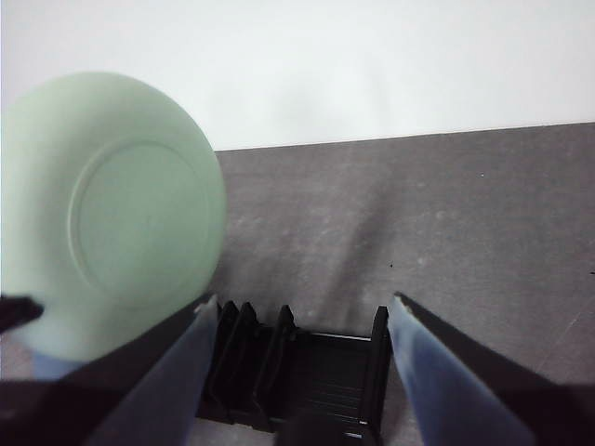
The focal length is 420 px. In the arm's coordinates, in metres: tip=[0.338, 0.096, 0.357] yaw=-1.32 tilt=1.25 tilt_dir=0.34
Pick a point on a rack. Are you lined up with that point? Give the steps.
Rack: pixel (325, 373)
Where the gripper would land if it went straight down: below the picture
Error right in the picture ~ -0.050 m
Error up in the picture ~ 0.166 m
Picture right, in the arm's axes = (cos(yaw), sin(yaw)) = (cos(-1.32), sin(-1.32)) = (0.248, -0.969)
Picture up, in the arm's axes = (-sin(yaw), cos(yaw)) = (0.969, 0.248)
Move = error right * picture right + error up * picture up = -0.050 * (0.248, -0.969) + 0.166 * (0.969, 0.248) = (0.148, 0.090) m
Goal = tip + move = (0.338, 0.096) + (0.148, 0.090) = (0.486, 0.186) m
Distance to move = sqrt(0.148**2 + 0.090**2) = 0.173 m
Lined up (within 0.02 m)? 0.173 >= 0.02, so no
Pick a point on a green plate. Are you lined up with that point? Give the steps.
Green plate: pixel (112, 214)
Where the gripper would land if it went straight down: below the picture
Error right in the picture ~ -0.125 m
Error up in the picture ~ 0.110 m
Picture right, in the arm's axes = (cos(yaw), sin(yaw)) = (cos(-1.32), sin(-1.32)) = (0.248, -0.969)
Picture up, in the arm's axes = (-sin(yaw), cos(yaw)) = (0.969, 0.248)
Move = error right * picture right + error up * picture up = -0.125 * (0.248, -0.969) + 0.110 * (0.969, 0.248) = (0.076, 0.148) m
Goal = tip + move = (0.338, 0.096) + (0.076, 0.148) = (0.414, 0.244) m
Distance to move = sqrt(0.076**2 + 0.148**2) = 0.166 m
Lined up (within 0.02 m)? 0.166 >= 0.02, so no
